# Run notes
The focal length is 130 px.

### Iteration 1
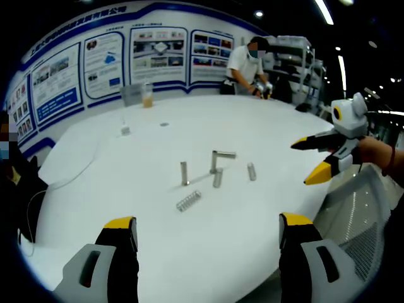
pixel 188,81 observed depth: 83.7 in
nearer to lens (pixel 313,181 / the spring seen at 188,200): Pixel 313,181
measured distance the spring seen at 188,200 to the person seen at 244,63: 64.0 in

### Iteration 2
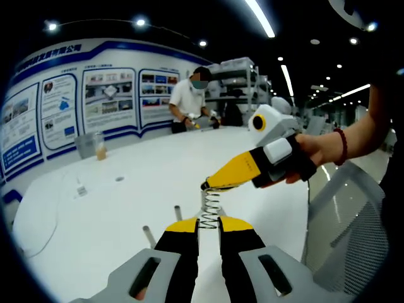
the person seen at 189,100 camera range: 58.8 in
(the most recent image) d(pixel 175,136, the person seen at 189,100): 21.5 in

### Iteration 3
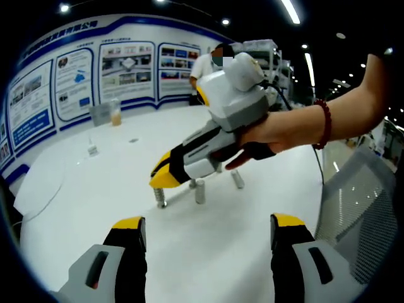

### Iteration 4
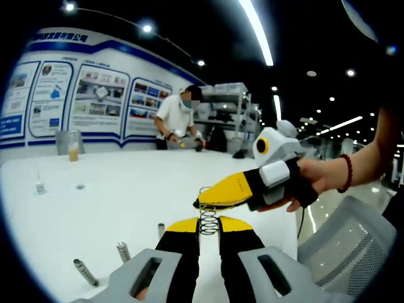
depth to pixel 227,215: 13.6 in
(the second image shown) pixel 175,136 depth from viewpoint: 48.7 in
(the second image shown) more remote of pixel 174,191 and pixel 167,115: Pixel 167,115
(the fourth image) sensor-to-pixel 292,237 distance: 9.1 in
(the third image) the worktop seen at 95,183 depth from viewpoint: 9.5 in
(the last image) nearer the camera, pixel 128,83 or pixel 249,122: Pixel 128,83
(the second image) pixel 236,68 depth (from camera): 80.6 in
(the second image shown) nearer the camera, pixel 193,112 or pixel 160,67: Pixel 193,112
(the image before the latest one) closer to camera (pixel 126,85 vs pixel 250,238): Pixel 250,238
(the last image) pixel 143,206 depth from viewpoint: 12.6 in
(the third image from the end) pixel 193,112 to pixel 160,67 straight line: 58.6 in
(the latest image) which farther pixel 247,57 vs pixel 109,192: Pixel 247,57
